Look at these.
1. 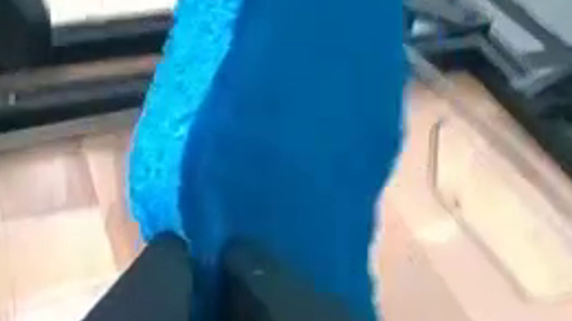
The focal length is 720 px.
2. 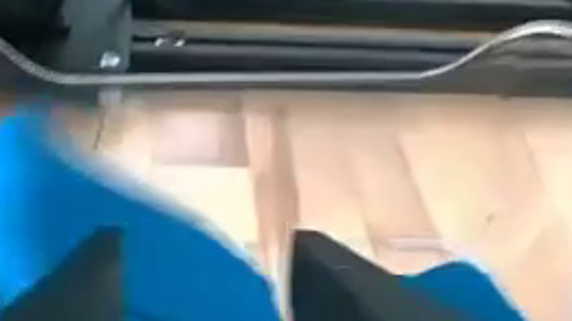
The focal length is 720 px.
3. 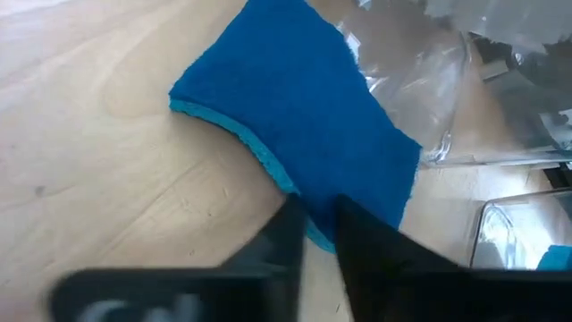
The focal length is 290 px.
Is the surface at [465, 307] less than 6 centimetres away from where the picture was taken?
yep

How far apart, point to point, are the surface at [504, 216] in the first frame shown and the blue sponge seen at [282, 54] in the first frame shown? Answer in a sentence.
It's about 29.0 centimetres.

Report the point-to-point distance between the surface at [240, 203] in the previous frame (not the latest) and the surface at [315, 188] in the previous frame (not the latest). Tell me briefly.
~3.7 centimetres

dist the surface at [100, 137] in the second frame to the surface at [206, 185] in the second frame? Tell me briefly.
About 5.8 centimetres apart.

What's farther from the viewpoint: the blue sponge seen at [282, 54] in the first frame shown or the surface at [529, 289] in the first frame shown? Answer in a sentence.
That would be the surface at [529, 289] in the first frame shown.

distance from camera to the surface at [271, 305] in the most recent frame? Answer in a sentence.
The camera is 3.6 centimetres from the surface at [271, 305] in the most recent frame.

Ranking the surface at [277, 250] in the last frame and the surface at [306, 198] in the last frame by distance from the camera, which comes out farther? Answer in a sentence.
The surface at [306, 198] in the last frame, it's more distant.

